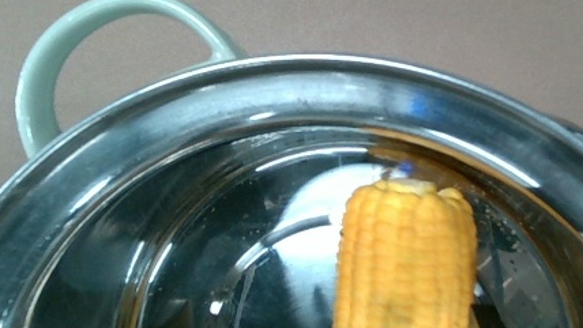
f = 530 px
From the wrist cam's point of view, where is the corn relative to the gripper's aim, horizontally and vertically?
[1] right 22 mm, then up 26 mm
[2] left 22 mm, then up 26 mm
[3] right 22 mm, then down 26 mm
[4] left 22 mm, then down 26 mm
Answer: [1]
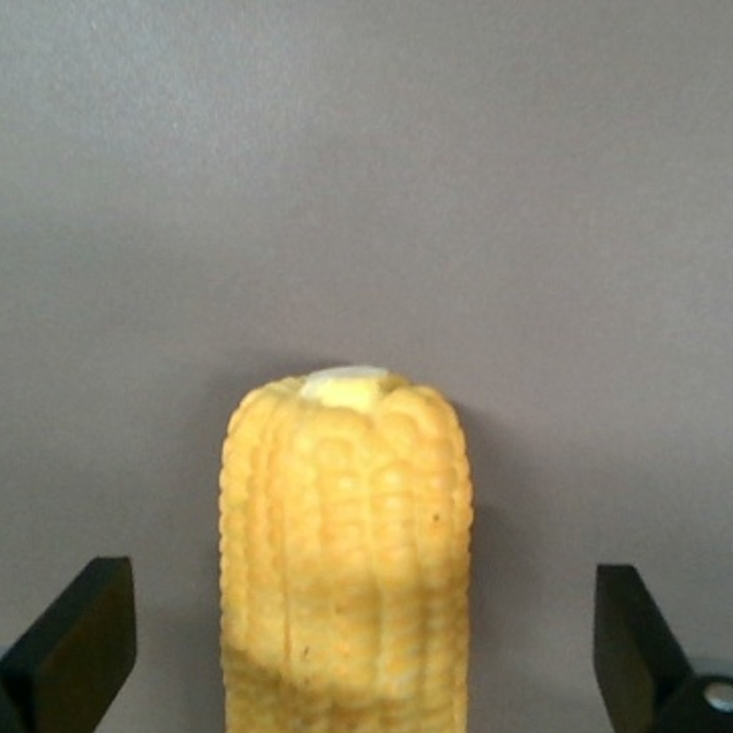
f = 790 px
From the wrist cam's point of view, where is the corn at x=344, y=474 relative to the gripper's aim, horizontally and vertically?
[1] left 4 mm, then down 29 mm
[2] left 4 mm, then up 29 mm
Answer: [2]
